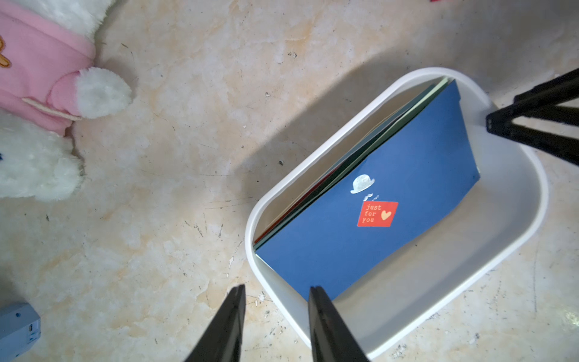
<question>If you measured straight from the little square red sticker near (x=377, y=214) to the navy envelope near (x=407, y=157) with a ruler, what would you get? (in cm) Number only.</question>
<answer>5.8</answer>
<question>What width must the gripper clear to close on the little square red sticker near (x=377, y=214)? (in cm) Number only.</question>
<answer>2.5</answer>
